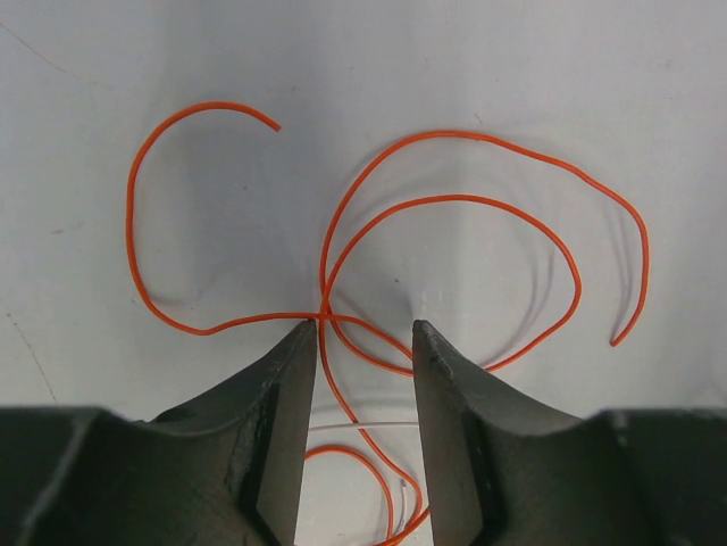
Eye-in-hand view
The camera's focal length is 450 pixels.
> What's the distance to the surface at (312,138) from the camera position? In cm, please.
Around 12.8cm.
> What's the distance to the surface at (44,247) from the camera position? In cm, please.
Around 12.7cm.
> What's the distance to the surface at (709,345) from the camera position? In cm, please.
Around 17.5cm.
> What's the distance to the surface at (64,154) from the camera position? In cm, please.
Around 12.0cm.
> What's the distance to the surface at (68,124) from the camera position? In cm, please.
Around 11.8cm.
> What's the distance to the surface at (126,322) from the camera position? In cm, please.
Around 13.7cm.
